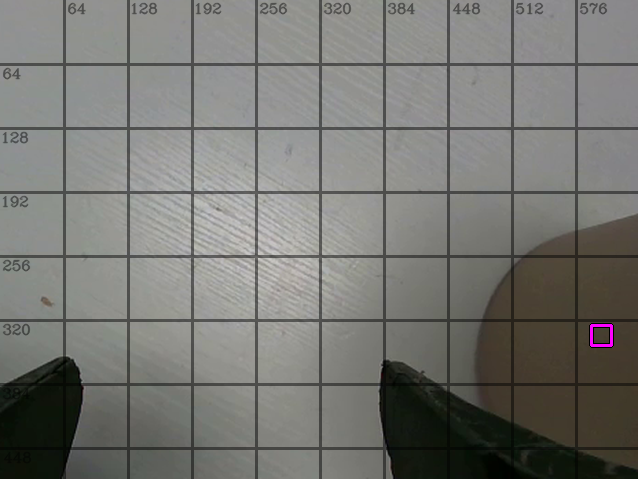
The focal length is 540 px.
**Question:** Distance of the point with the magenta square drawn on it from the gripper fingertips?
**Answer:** Close to 16.6 cm.

